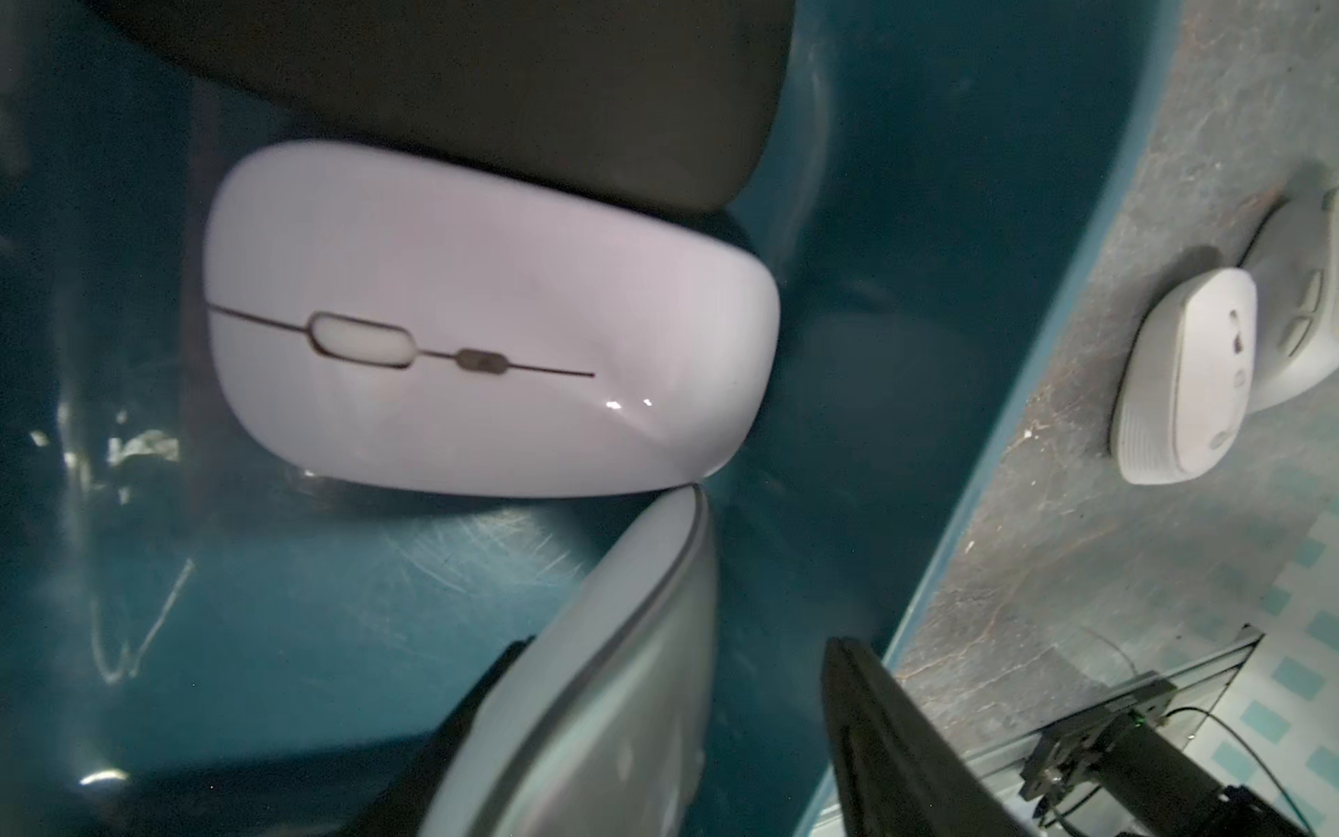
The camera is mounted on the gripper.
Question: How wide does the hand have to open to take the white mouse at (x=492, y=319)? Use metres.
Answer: 0.056 m.

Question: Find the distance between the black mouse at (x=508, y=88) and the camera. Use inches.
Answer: 2.8 in.

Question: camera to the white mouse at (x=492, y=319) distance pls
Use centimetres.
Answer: 8.2 cm.

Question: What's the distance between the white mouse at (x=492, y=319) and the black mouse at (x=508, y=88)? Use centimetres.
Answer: 3.4 cm.

